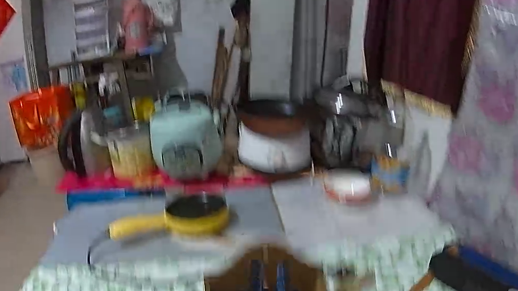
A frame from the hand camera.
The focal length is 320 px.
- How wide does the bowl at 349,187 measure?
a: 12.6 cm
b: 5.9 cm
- a: 12.6 cm
